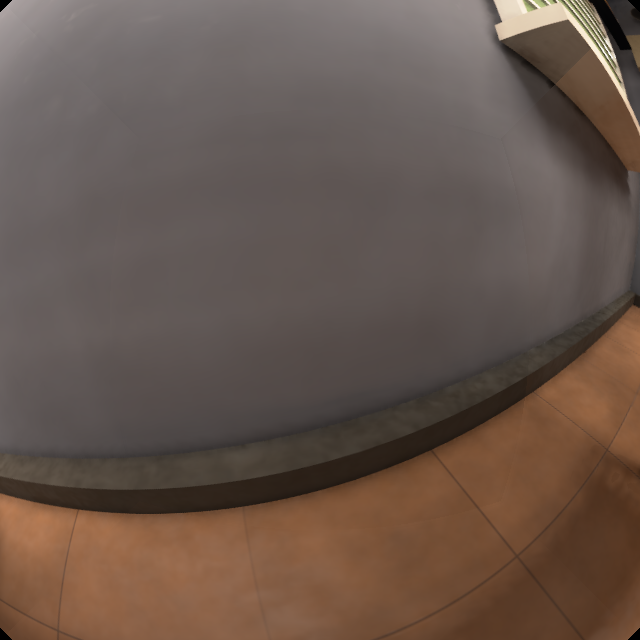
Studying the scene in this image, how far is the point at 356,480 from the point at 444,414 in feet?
0.71

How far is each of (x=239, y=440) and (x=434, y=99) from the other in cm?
67.7

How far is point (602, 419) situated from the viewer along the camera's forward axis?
0.41 m

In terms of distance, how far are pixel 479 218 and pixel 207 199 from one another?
0.45 meters

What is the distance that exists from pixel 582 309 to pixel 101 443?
1.56 metres

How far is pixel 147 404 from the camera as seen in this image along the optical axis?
357mm

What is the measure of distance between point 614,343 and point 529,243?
95.8cm

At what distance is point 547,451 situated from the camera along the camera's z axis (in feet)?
1.31

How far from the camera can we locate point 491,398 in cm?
49.7

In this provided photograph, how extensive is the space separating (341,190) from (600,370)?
3.581 feet

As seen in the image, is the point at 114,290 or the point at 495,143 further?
the point at 495,143

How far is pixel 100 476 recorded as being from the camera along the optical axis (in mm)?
324

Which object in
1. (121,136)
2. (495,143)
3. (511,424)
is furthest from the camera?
(511,424)

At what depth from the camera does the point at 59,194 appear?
20.8 cm

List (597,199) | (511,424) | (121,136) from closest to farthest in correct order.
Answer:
(121,136), (511,424), (597,199)

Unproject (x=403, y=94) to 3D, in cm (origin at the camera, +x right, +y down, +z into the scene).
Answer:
(12.7, -34.2, 29.1)

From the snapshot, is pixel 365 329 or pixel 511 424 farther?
pixel 511 424

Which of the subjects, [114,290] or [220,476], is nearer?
[114,290]

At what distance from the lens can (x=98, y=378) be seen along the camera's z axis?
1.037 feet

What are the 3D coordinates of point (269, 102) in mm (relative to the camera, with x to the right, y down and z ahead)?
(-64, -276, 257)

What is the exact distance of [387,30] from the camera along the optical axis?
23.5 cm

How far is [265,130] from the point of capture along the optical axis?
0.27 meters

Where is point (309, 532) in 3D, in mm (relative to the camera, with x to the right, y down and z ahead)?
(-18, 357, 351)
